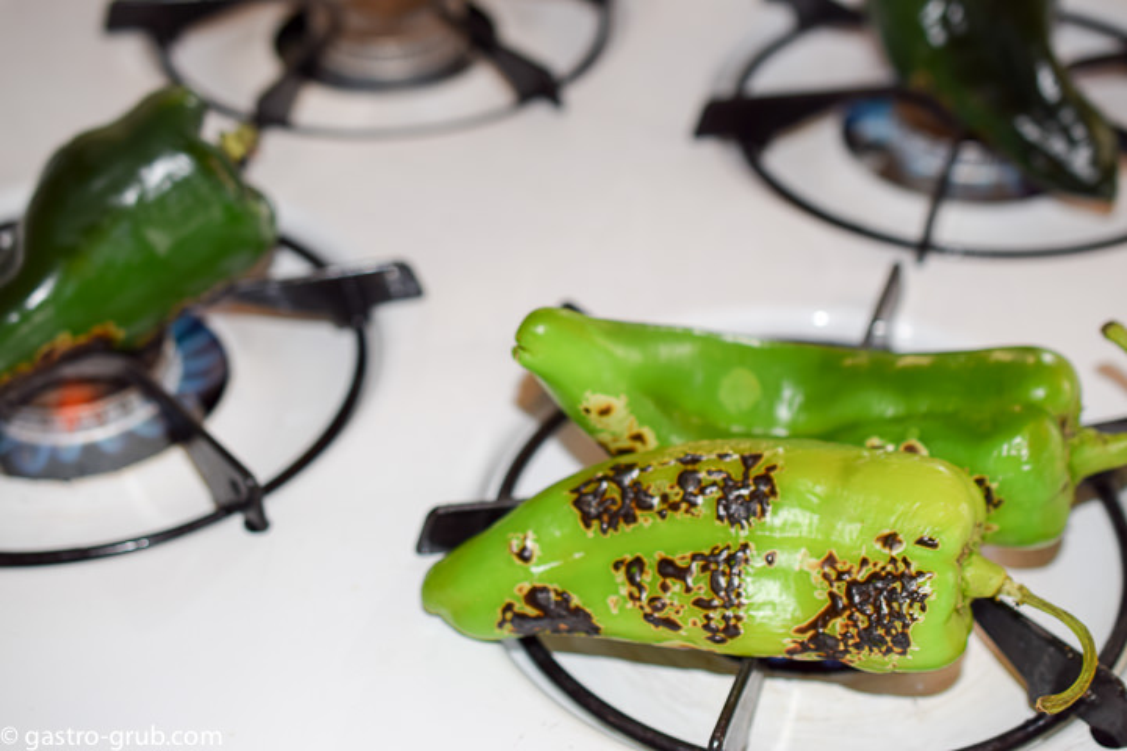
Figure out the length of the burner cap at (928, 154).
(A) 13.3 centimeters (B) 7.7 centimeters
B

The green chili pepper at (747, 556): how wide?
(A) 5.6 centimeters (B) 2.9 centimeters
A

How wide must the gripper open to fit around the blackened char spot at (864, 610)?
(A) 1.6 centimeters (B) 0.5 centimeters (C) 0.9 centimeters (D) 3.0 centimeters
D

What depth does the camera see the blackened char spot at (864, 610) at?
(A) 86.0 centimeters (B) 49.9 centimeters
B

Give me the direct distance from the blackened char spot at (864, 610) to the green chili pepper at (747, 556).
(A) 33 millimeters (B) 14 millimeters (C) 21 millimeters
A

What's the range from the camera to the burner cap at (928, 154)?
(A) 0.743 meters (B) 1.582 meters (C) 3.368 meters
A

